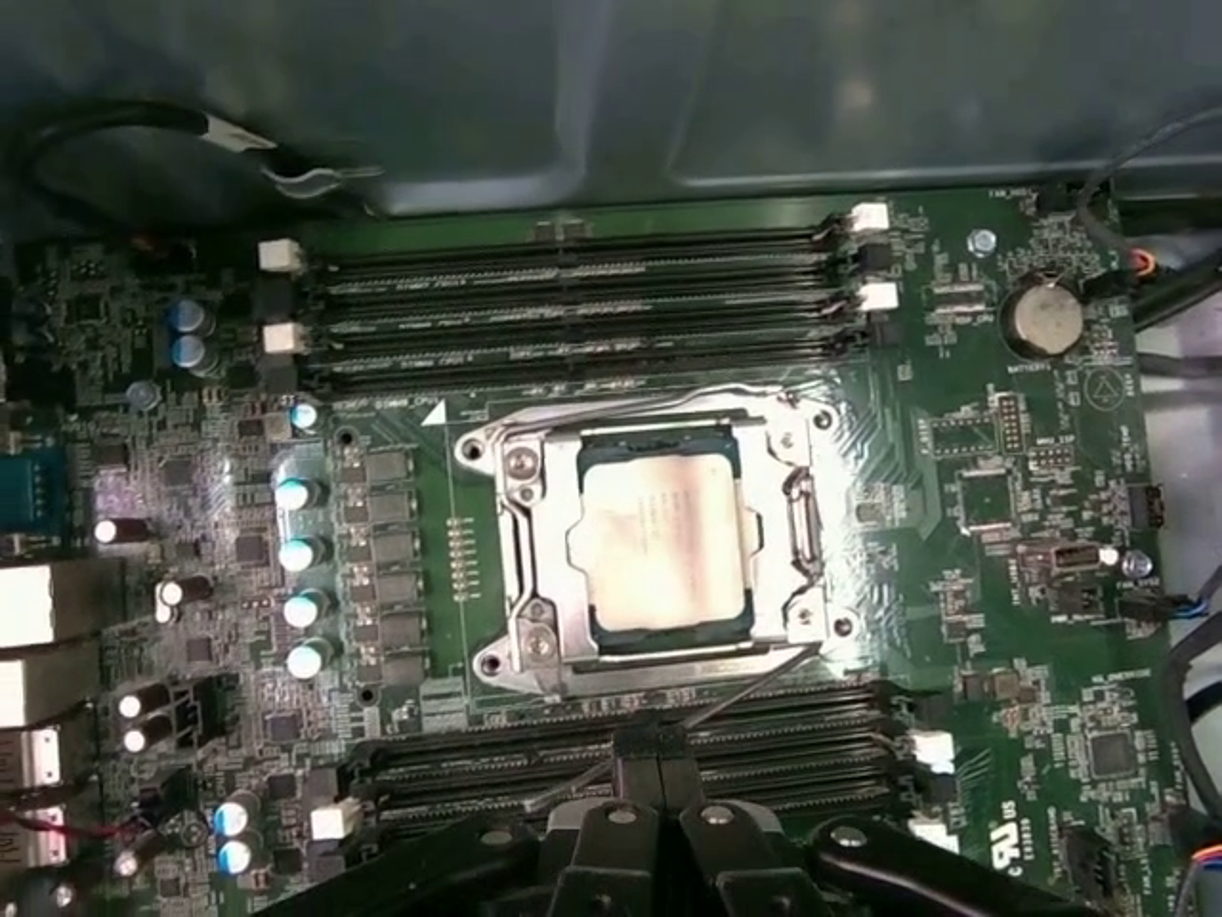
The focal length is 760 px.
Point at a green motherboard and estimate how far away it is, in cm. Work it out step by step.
Pixel: (575, 467)
Endpoints: (128, 596), (1156, 548)
Size in pixels = √((1156 - 128)² + (596 - 548)²) = 1029 px
Real size ≈ 27.8 cm
Depth = focal length × real size / size in pixels = 760 × 27.8 / 1029 = 20.5 cm
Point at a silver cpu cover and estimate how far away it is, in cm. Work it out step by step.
Pixel: (652, 543)
Endpoints: (502, 554), (818, 526)
Size in pixels = √((818 - 502)² + (554 - 526)²) = 317 px
Real size ≈ 8.3 cm
Depth = focal length × real size / size in pixels = 760 × 8.3 / 317 = 19.9 cm
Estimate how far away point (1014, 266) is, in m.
0.214
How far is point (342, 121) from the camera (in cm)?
15.7
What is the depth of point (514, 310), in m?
0.200
